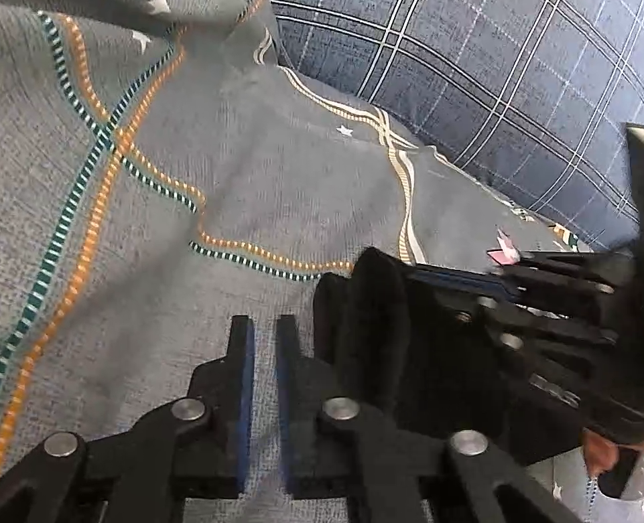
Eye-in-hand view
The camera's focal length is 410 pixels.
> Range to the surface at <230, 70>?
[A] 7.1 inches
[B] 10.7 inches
B
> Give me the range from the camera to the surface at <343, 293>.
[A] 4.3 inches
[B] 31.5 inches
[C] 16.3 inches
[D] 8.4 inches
D
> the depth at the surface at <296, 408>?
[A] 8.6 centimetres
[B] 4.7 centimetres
A
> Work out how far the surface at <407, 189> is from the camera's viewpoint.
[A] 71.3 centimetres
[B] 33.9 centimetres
B
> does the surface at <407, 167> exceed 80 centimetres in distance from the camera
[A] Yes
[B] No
B
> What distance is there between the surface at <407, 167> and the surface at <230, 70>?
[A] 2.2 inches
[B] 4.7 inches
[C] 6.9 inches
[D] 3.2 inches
C
